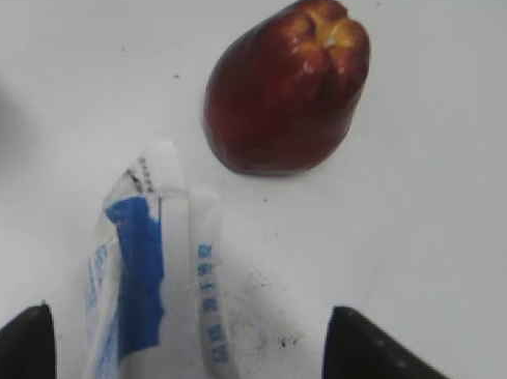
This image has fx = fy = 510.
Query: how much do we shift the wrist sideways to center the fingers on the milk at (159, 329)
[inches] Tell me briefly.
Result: It comes to 0.3 in left.
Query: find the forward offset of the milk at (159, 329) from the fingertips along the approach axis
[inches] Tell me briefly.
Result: Approx. 0.3 in.
